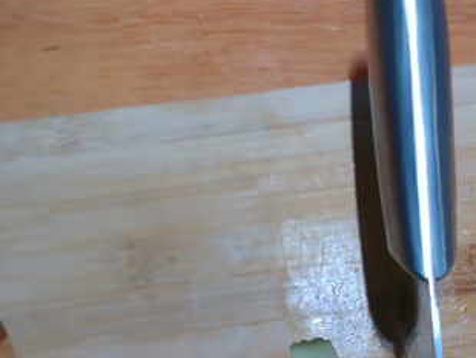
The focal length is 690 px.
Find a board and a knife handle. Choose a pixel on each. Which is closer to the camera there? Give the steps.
Board: pixel (191, 251), depth ~ 26.9 cm
Knife handle: pixel (406, 0), depth ~ 17.5 cm
Comparison: 17.5 < 26.9
Closer: knife handle
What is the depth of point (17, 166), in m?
0.275
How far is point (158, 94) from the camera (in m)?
0.298
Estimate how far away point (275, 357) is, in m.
0.261
